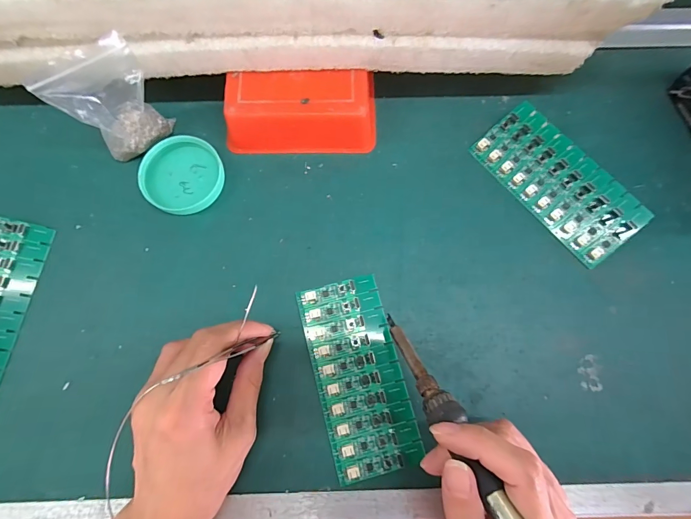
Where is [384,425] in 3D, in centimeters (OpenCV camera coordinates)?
(2.8, 12.0, 25.6)

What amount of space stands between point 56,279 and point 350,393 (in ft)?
0.826

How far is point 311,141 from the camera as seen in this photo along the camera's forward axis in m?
0.301

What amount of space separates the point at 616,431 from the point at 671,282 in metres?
0.126

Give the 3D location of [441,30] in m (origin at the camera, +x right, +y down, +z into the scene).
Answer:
(0.069, -0.166, 0.255)

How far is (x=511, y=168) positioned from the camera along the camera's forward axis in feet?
0.988

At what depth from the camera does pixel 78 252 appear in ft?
0.950

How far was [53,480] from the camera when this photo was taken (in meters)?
0.246

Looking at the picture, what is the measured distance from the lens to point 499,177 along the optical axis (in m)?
0.305

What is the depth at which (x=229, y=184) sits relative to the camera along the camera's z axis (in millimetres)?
306

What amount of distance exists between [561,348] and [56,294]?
1.307ft

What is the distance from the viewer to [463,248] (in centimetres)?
29.3

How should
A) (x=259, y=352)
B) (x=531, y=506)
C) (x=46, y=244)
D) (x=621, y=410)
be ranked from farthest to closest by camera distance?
(x=46, y=244) → (x=621, y=410) → (x=259, y=352) → (x=531, y=506)

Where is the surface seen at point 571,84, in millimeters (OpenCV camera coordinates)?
(207, -160, 323)

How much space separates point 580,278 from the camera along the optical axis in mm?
285

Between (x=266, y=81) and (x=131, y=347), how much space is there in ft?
0.767

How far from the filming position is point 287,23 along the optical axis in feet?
0.813

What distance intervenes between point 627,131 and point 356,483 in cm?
37.6

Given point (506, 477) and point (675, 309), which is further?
point (675, 309)

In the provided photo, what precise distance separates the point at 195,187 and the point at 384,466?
0.264 m

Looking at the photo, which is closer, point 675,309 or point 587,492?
point 587,492

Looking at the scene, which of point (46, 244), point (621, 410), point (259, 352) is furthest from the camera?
point (46, 244)

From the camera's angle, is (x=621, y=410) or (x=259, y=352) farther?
(x=621, y=410)
